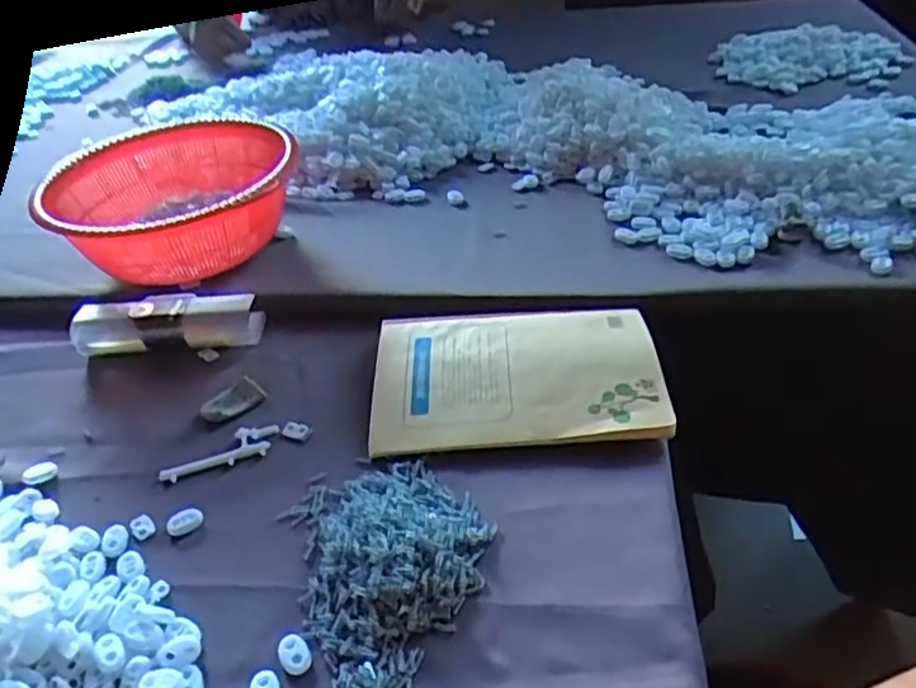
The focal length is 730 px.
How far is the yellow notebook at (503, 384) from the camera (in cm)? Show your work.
Opposite edges: (370, 397), (665, 378)
Actual span ≈ 21.8 cm
Apparent span = √((665 − 370)² + (397 − 378)²) = 296 px
Distance from the camera = focal length × actual span ÷ apparent span = 730 × 21.8 ÷ 296 = 53.8 cm
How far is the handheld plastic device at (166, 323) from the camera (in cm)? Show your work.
Opposite edges: (70, 329), (265, 316)
Actual span ≈ 16.8 cm
Apparent span = √((265 − 70)² + (329 − 316)²) = 195 px
Distance from the camera = focal length × actual span ÷ apparent span = 730 × 16.8 ÷ 195 = 62.9 cm
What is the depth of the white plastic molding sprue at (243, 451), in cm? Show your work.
Opposite edges: (159, 471), (280, 433)
Actual span ≈ 9.0 cm
Apparent span = √((280 − 159)² + (471 − 433)²) = 127 px
Distance from the camera = focal length × actual span ÷ apparent span = 730 × 9.0 ÷ 127 = 51.7 cm
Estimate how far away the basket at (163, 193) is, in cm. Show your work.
Opposite edges: (28, 205), (298, 161)
Actual span ≈ 27.1 cm
Apparent span = √((298 − 28)² + (205 − 161)²) = 274 px
Distance from the camera = focal length × actual span ÷ apparent span = 730 × 27.1 ÷ 274 = 72.2 cm
